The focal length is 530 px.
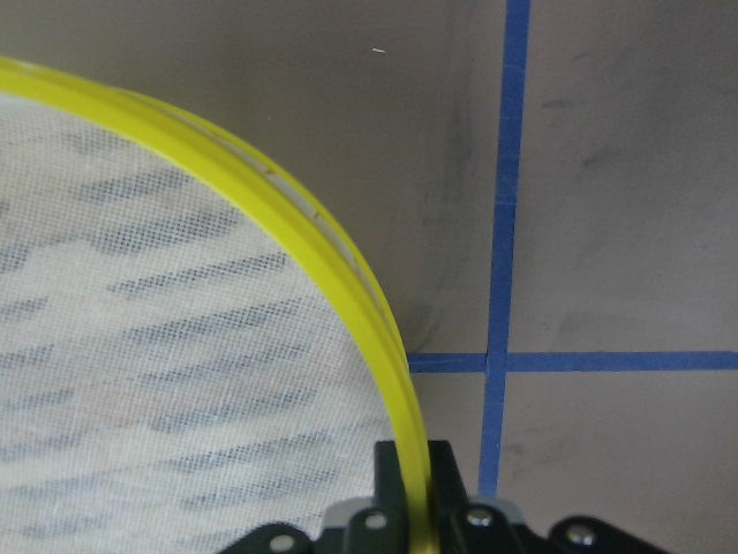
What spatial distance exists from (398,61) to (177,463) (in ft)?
0.579

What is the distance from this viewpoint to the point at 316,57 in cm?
22.5

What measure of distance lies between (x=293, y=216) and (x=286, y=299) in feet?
0.140

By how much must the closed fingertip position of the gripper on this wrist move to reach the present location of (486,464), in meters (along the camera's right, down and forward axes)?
(0.046, 0.038, 0.114)

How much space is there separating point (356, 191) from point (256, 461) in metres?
0.123

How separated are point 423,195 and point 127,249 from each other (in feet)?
0.429

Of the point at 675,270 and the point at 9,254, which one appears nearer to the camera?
the point at 9,254

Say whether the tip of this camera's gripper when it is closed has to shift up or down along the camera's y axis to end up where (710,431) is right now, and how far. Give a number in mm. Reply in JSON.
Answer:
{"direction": "down", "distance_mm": 21}

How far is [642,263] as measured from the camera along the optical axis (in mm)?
251

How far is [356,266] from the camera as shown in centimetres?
13.4

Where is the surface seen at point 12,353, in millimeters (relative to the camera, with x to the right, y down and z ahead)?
(-110, 24, 161)

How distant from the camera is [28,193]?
14.6 centimetres

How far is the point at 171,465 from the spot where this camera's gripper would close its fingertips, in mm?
77

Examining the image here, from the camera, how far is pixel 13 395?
0.537 ft

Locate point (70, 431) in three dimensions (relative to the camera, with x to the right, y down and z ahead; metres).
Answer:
(-0.097, 0.050, 0.168)

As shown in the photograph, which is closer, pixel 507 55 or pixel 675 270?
pixel 507 55

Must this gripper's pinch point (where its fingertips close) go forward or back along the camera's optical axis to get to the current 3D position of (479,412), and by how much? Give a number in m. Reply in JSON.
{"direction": "forward", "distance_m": 0.107}

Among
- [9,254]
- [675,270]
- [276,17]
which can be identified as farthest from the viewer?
[675,270]

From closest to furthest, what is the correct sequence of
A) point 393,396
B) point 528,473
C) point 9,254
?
1. point 393,396
2. point 9,254
3. point 528,473

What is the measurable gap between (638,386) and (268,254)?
0.209m

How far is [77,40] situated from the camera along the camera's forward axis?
8.67 inches

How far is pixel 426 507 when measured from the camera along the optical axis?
13.1 cm

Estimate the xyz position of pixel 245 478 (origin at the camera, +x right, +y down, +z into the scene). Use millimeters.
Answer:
(-41, 65, 168)

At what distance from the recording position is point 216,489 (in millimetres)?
171

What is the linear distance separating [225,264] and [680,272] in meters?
0.213

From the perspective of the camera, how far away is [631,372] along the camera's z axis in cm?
26.4

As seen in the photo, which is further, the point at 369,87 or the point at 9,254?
the point at 369,87
